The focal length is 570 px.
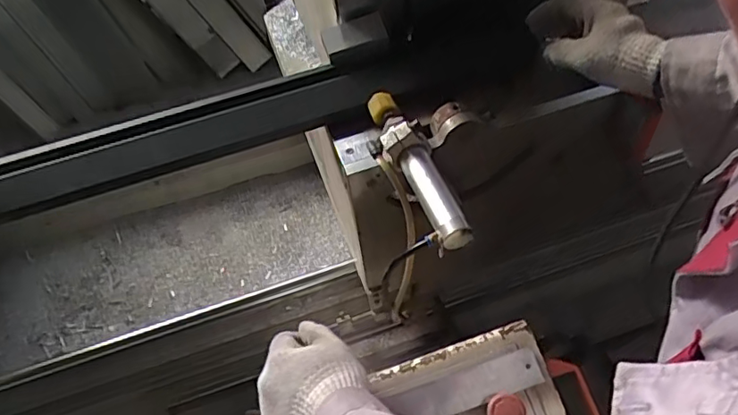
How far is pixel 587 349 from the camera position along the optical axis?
1280 mm

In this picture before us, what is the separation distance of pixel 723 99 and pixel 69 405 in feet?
3.527

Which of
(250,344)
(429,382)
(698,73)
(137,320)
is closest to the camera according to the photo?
(698,73)

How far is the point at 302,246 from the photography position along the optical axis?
4.117 ft

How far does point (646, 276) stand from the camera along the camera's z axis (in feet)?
4.218

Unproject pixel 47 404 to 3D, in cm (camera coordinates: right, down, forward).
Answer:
(-55.9, 34.3, 99.8)

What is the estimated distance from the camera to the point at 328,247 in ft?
4.096

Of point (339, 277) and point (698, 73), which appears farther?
point (339, 277)

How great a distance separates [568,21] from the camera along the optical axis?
25.28 inches

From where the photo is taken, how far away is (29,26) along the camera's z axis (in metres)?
2.074

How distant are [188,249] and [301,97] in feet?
2.121

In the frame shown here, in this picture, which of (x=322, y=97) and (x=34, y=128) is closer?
(x=322, y=97)

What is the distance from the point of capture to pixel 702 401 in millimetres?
242

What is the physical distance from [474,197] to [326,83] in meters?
0.264

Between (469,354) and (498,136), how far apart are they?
0.292 meters

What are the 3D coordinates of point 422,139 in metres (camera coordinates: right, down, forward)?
(0.064, -0.081, 0.689)

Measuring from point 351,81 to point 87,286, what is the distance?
82.5 cm

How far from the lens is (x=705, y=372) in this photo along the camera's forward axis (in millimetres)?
253

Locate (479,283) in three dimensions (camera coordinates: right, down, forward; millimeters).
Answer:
(215, 147, 1117)

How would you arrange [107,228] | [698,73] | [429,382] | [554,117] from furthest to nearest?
[107,228]
[554,117]
[429,382]
[698,73]

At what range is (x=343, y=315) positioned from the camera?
3.331ft

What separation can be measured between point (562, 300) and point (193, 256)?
829 millimetres

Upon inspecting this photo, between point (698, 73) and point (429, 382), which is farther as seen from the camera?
point (429, 382)
